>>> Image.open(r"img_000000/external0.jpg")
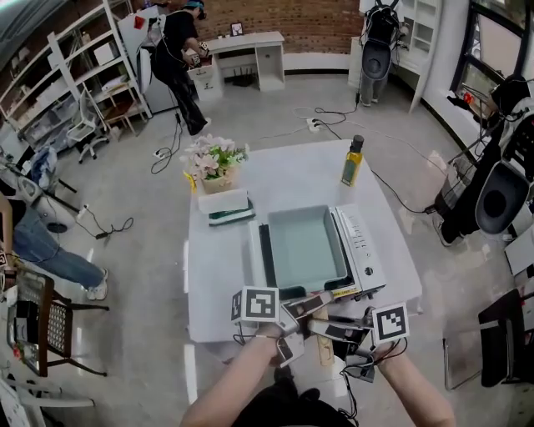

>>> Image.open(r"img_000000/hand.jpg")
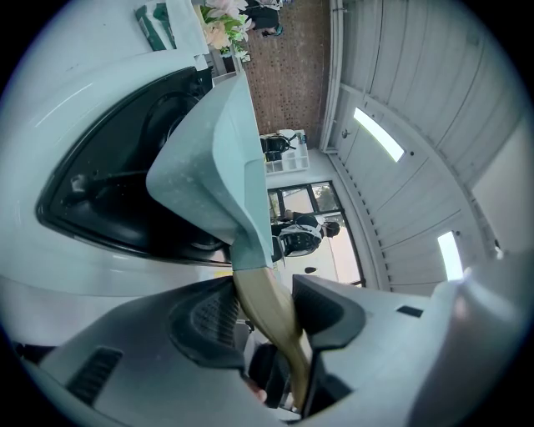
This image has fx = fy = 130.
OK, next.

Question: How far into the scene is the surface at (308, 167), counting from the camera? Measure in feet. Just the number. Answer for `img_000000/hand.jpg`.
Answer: 10.1

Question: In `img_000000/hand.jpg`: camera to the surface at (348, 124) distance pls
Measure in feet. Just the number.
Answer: 7.4

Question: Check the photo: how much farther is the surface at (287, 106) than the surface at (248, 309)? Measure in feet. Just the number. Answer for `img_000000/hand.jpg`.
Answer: 7.7

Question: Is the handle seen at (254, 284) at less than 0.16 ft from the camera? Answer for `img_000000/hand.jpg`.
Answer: No

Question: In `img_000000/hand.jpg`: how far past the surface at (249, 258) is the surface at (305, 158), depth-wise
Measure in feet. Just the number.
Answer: 9.6

